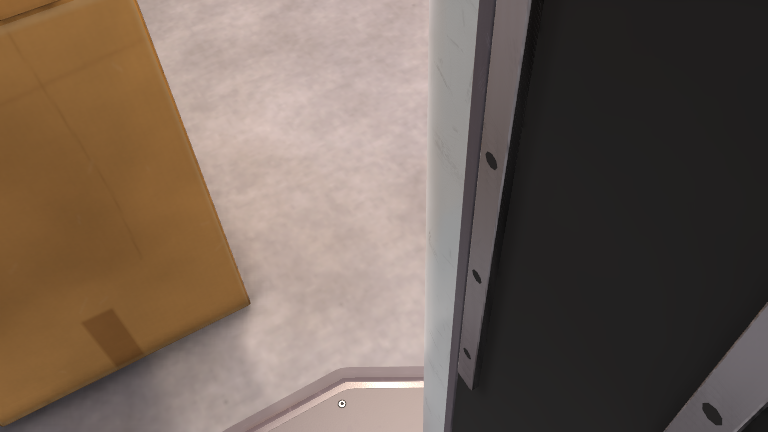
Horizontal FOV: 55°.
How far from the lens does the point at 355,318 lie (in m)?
1.041

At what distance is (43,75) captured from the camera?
0.630 m

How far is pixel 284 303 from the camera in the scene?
3.475ft

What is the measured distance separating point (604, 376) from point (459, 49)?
0.316 ft

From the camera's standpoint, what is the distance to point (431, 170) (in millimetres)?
253

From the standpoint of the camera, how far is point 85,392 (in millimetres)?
990

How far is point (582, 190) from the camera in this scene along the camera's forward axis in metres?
0.167

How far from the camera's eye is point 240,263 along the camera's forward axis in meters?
1.102

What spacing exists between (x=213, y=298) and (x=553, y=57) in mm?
900

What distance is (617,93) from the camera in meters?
0.140

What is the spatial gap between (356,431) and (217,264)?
35.1 cm

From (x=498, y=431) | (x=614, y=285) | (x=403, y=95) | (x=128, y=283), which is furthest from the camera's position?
(x=403, y=95)

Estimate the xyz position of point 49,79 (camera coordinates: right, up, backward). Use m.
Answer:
(-0.291, 0.119, -0.635)

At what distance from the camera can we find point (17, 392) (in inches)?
36.52

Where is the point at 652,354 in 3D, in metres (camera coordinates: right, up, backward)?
(0.063, -0.032, -0.171)

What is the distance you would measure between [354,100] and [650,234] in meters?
1.165

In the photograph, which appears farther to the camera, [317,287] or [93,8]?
[317,287]

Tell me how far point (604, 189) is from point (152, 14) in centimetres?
144.1

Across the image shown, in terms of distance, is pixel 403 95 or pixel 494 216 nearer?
pixel 494 216

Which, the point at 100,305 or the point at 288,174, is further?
the point at 288,174

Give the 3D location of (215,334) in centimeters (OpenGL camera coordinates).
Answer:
(-23.8, -16.8, -103.4)

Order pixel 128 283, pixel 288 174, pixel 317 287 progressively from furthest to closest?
pixel 288 174 → pixel 317 287 → pixel 128 283

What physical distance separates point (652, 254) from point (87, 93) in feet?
2.028
